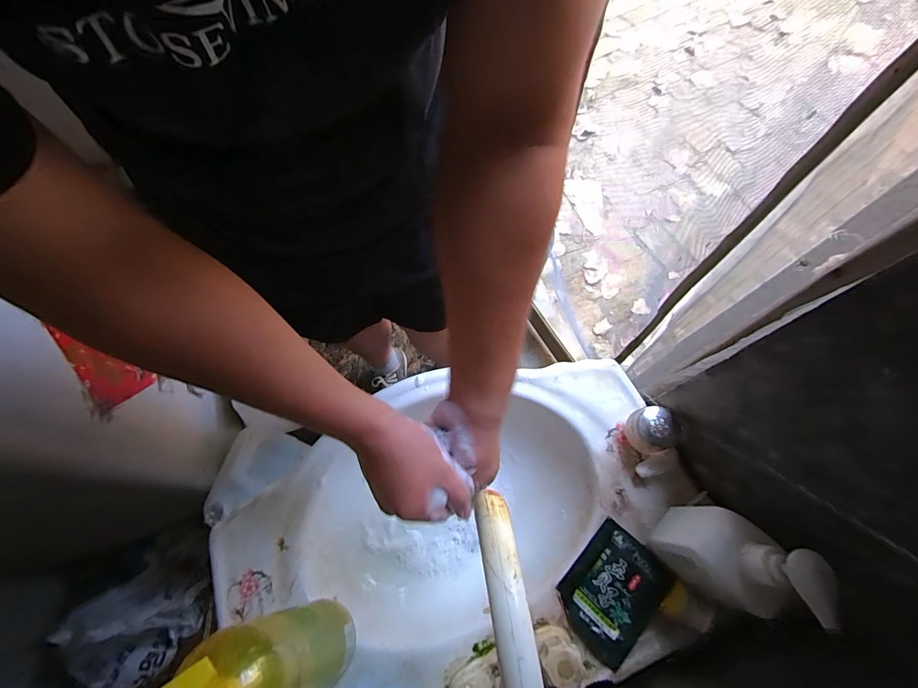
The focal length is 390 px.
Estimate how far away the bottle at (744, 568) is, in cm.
36.5
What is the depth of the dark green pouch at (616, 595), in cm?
44.4
